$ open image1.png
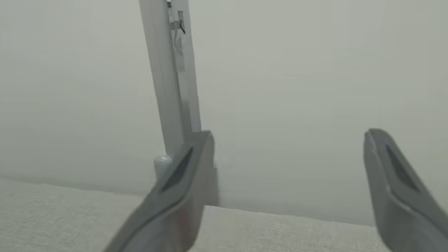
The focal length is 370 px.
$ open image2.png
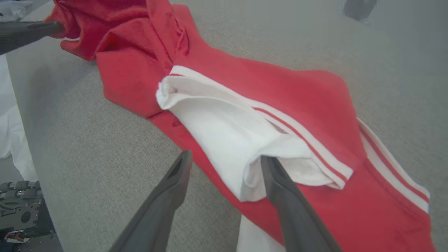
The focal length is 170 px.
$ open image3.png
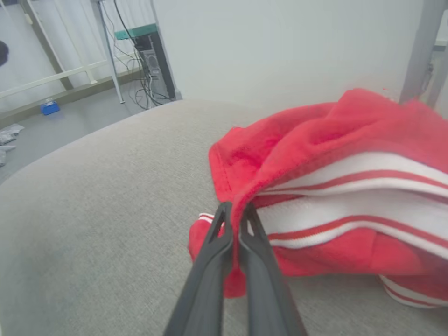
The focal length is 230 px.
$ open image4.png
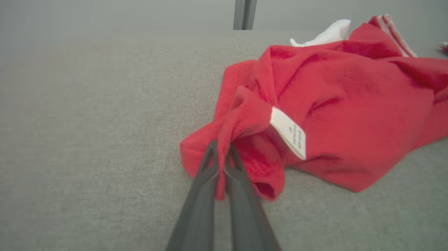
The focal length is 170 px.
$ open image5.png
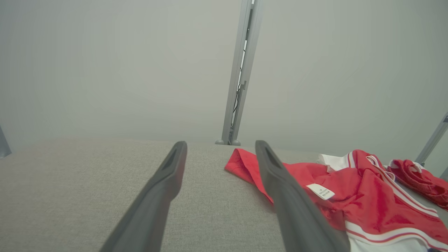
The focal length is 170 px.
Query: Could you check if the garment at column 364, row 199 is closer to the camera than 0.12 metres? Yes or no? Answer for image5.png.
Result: No.
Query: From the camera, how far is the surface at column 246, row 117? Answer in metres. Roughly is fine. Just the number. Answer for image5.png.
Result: 0.71
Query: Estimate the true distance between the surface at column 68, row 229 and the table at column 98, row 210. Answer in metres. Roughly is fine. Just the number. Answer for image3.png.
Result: 0.04
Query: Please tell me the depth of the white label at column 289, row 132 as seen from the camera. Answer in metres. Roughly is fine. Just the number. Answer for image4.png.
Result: 0.10
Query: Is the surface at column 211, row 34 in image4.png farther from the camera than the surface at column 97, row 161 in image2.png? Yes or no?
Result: Yes.
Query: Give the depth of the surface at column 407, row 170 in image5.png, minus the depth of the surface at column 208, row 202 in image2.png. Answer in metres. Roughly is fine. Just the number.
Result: 0.23
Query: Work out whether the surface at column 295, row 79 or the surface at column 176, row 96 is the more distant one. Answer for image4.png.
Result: surface at column 176, row 96
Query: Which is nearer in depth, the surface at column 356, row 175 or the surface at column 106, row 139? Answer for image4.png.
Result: surface at column 356, row 175
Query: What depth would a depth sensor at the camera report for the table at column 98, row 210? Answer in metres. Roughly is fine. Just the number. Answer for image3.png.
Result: 0.27
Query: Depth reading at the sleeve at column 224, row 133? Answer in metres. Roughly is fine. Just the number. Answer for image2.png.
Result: 0.11
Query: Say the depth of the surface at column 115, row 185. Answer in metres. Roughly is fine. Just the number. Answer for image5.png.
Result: 0.26
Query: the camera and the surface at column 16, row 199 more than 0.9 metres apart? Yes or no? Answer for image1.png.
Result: No.
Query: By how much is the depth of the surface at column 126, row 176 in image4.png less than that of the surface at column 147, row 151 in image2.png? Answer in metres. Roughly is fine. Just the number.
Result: 0.03
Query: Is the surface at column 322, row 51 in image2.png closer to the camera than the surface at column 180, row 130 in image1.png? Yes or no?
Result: Yes.
